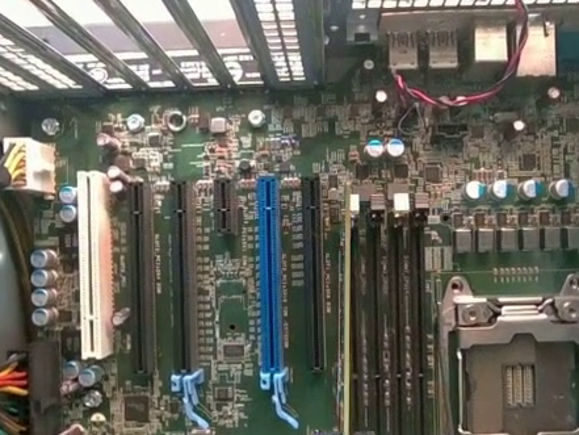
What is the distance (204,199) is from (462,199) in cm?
12.4

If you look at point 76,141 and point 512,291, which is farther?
point 76,141

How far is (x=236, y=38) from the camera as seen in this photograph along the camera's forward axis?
195 millimetres

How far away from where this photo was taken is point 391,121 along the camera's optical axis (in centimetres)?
24.8

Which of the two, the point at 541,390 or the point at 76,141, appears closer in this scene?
the point at 541,390

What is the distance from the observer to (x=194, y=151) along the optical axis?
0.26 meters

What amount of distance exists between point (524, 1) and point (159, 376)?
232 millimetres

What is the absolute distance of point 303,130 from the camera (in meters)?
0.25

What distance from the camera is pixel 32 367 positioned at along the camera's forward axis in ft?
0.76

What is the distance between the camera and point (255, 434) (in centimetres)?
24.4

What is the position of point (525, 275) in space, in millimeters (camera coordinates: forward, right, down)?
(238, 113, 27)

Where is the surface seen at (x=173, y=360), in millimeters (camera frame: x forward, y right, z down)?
(244, -54, 67)

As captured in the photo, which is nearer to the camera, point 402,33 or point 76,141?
point 402,33

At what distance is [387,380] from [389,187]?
9.1cm

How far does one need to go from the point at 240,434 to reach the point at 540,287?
16.0cm

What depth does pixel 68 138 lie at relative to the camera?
260mm

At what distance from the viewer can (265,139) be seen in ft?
0.83

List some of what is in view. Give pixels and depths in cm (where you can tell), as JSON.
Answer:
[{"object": "ram", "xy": [347, 306]}, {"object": "CPU socket", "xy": [520, 385], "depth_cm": 23.3}]
